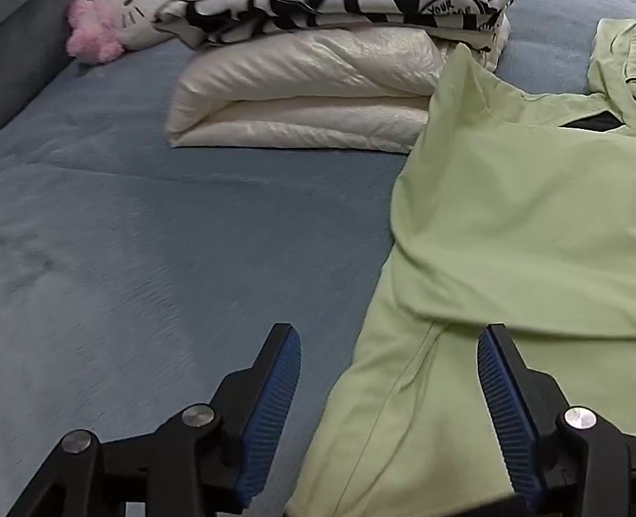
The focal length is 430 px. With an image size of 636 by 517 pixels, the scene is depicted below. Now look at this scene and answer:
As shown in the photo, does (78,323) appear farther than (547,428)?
Yes

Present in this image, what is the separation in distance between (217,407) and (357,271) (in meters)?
0.186

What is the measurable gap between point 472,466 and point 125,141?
16.29 inches

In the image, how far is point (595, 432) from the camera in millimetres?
64

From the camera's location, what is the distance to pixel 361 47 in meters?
0.287

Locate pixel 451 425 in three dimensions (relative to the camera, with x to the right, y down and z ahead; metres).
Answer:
(0.058, 0.077, 0.178)

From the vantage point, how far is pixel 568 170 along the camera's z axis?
27.6cm

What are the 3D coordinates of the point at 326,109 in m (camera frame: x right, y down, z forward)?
(0.005, -0.117, 0.327)

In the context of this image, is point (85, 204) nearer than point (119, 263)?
No

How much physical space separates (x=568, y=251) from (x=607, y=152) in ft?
0.403

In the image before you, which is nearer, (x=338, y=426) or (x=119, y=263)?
(x=338, y=426)

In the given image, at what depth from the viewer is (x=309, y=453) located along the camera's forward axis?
7.28 inches

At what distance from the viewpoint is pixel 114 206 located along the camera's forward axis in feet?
1.107

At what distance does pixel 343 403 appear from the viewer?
198mm

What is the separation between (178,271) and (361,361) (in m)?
0.142

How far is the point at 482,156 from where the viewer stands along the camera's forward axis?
11.52 inches

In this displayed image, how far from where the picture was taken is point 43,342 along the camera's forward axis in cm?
25.8
